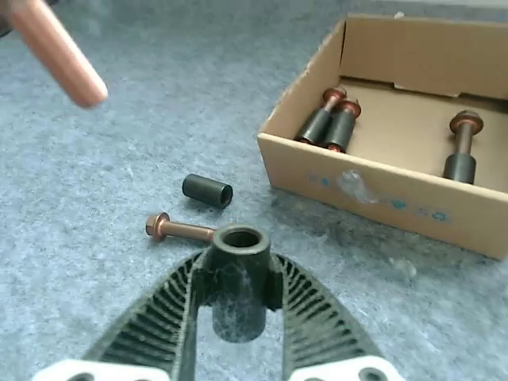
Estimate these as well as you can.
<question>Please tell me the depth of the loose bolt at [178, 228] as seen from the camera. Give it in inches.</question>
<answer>around 9.6in</answer>
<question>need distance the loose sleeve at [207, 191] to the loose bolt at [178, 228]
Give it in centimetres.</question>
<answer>around 3.3cm</answer>
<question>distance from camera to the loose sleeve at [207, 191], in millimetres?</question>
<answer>around 254mm</answer>
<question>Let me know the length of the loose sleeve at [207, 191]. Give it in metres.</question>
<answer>around 0.038m</answer>
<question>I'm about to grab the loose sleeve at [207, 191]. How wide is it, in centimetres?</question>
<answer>around 1.7cm</answer>
